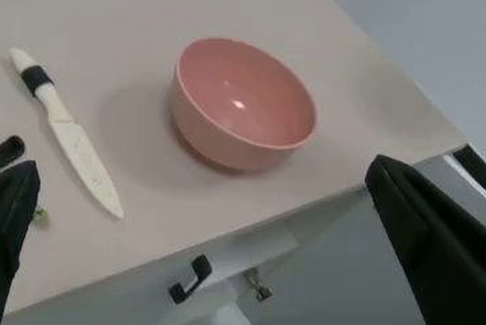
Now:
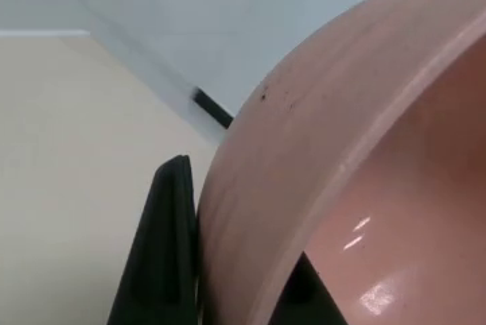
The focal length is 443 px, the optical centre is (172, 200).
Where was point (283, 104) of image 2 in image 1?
moved
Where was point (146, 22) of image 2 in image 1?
out of view
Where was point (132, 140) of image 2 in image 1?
[293, 19]
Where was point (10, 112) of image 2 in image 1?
out of view
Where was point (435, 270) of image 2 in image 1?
out of view
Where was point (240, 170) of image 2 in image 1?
moved
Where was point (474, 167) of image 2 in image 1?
out of view
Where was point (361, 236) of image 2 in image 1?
out of view
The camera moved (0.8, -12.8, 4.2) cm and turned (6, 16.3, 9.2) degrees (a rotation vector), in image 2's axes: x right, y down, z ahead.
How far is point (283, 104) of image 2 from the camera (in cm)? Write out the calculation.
In image 1: it moved, so can't triangulate
Estimated depth ≈ 8.0 cm
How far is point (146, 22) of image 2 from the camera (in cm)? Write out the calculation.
In image 1: out of view, so can't triangulate
Estimated depth ≈ 107.0 cm
